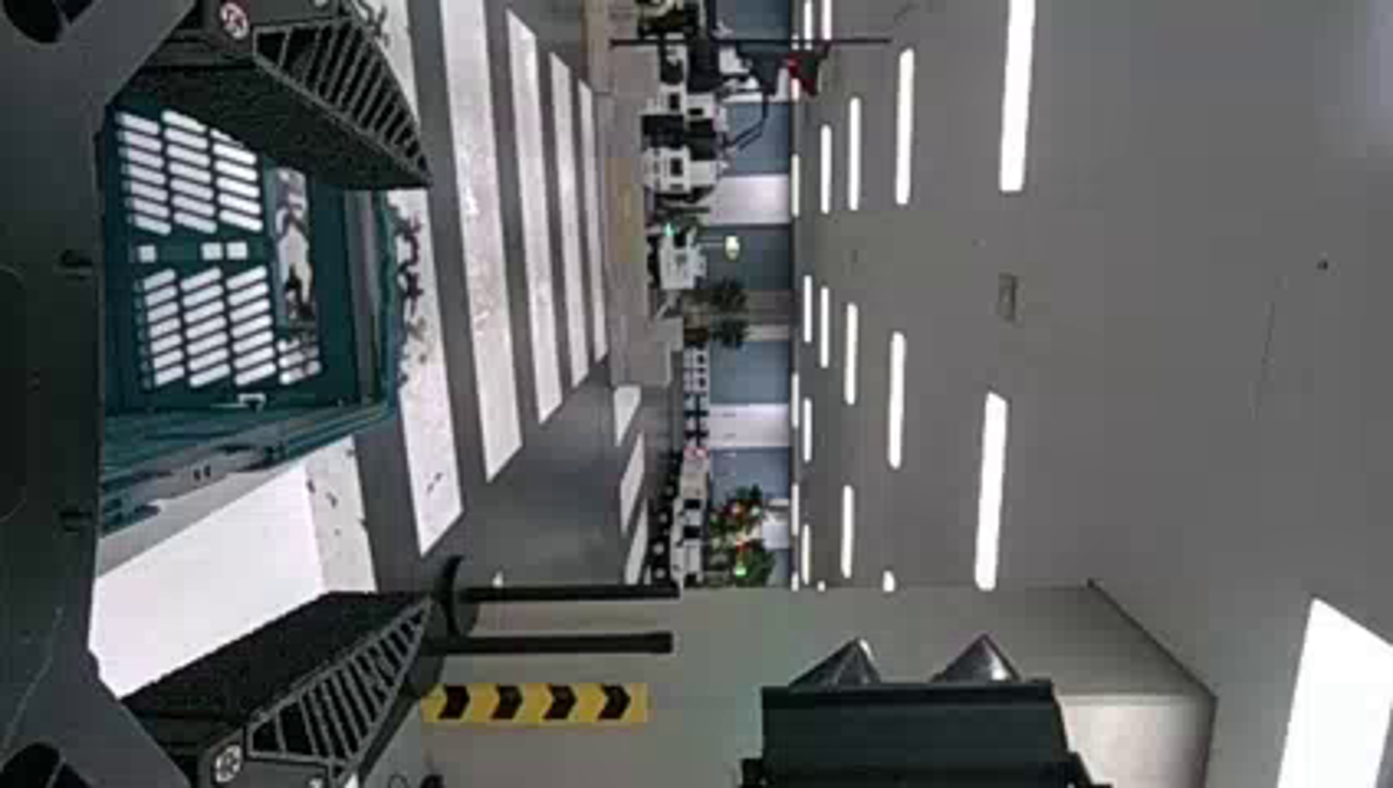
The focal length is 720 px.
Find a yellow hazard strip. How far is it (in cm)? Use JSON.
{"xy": [537, 700], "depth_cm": 244.0}
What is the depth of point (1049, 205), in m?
3.44
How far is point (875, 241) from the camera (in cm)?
719.8
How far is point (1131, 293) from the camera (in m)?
2.75
